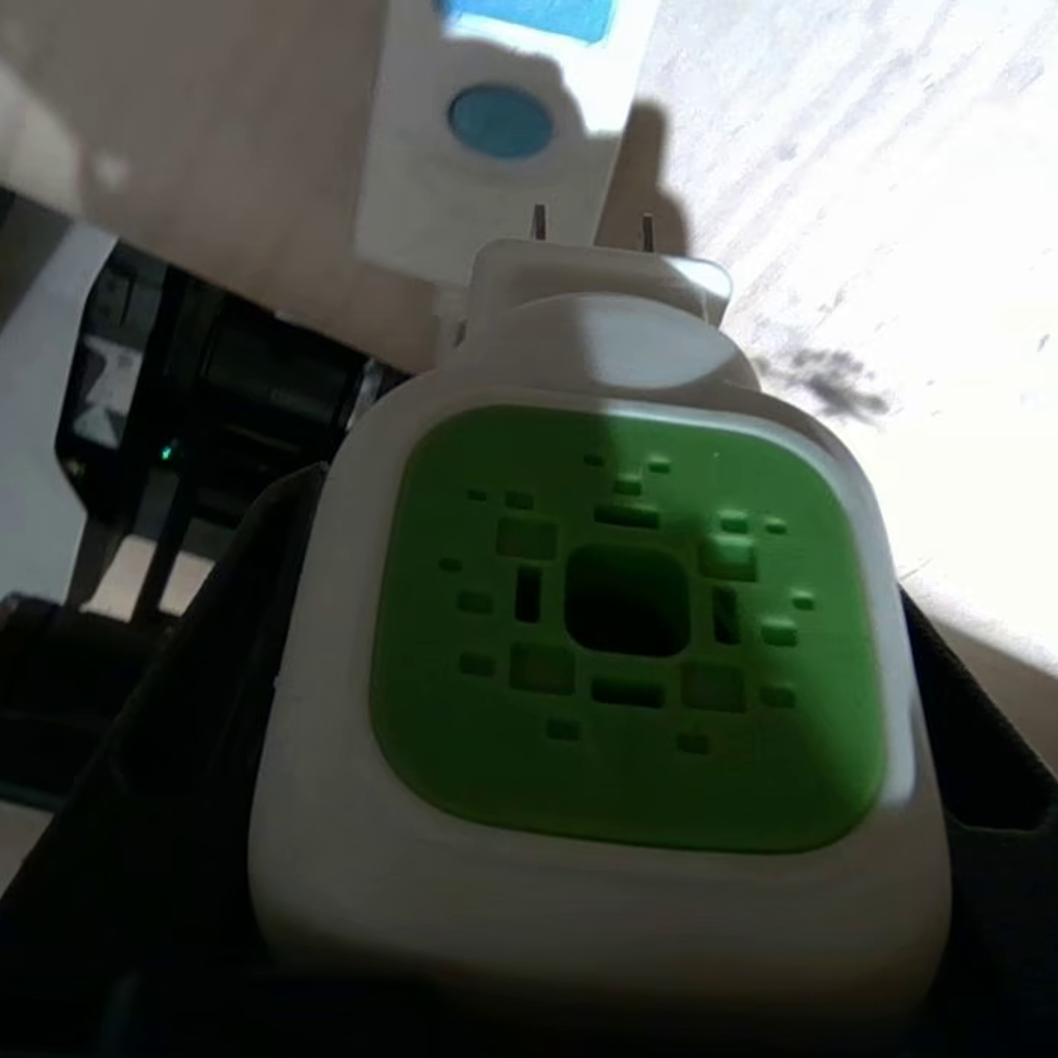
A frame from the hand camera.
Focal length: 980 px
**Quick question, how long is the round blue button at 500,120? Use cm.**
Around 2.3 centimetres, longest side.

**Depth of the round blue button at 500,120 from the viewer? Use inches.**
I'd say 8.5 inches.

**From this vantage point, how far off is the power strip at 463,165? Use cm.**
That's 22.2 centimetres.

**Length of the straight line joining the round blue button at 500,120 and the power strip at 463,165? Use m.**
~0.013 metres

